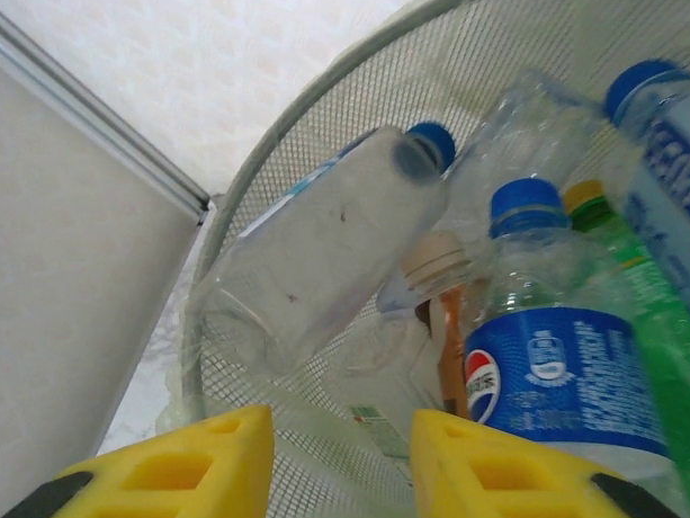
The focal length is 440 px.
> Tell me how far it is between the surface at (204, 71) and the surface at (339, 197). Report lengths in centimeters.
40.4
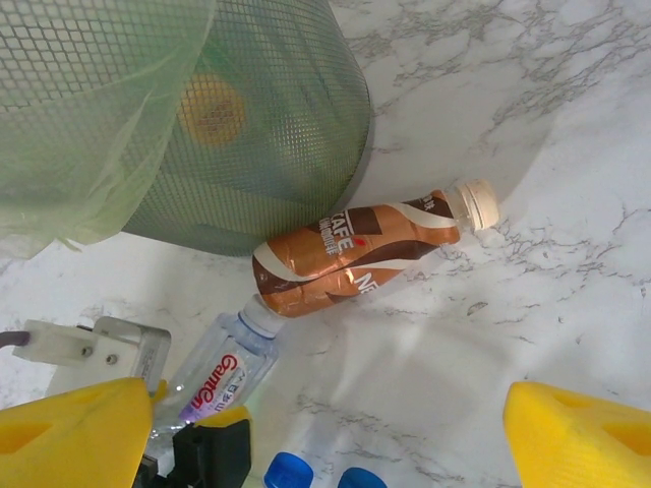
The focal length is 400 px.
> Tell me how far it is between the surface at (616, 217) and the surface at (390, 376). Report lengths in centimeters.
17.5
